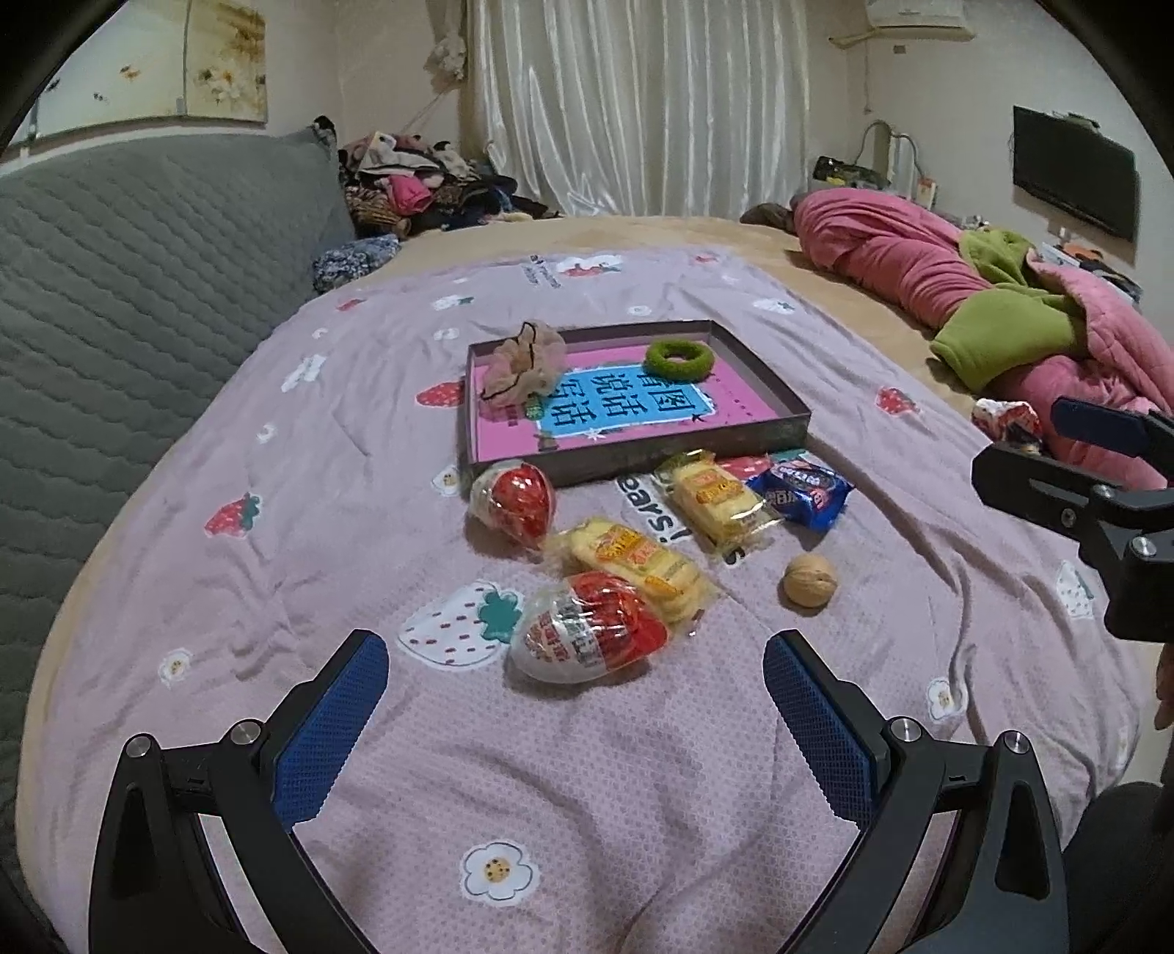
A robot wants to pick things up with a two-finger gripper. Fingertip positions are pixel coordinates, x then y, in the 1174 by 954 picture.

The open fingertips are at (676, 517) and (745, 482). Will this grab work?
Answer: Yes

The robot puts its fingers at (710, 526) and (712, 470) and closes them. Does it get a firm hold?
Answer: No

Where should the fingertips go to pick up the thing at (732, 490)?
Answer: [[679, 529], [751, 481]]

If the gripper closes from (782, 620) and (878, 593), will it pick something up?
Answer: No

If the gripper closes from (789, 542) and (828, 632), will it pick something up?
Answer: Yes

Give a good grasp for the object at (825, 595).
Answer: [[770, 564], [847, 604]]

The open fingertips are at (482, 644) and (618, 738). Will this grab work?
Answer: No

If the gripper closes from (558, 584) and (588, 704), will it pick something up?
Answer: Yes

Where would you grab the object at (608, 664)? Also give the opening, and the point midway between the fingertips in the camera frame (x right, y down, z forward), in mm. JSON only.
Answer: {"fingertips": [[555, 564], [673, 654]], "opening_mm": 90, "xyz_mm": [16, 57, 246]}

